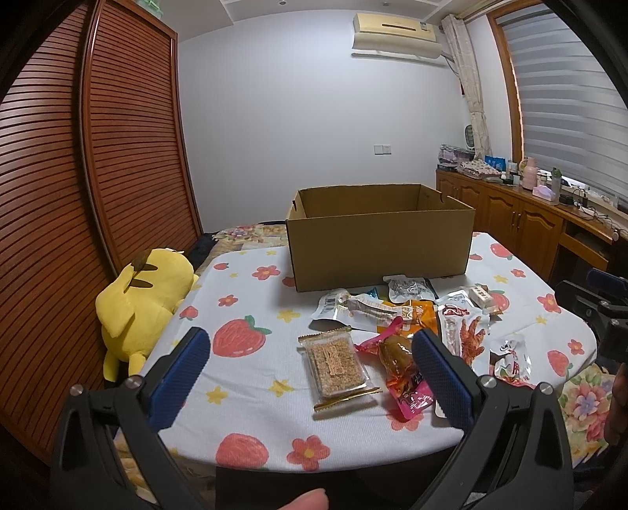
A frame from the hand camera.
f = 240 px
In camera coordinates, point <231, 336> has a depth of 304 mm.
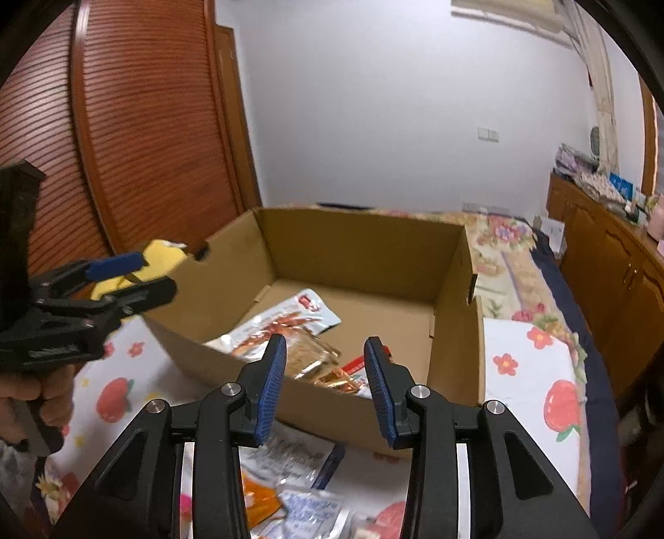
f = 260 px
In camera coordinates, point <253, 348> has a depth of 285 mm.
